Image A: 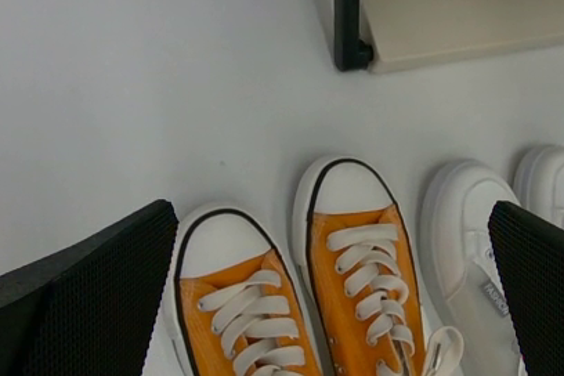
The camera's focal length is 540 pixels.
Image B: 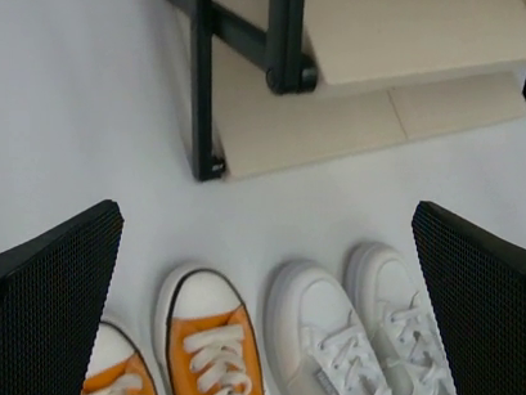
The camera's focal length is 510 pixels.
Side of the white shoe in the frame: right.
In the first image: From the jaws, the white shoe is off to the right as seen in the photo.
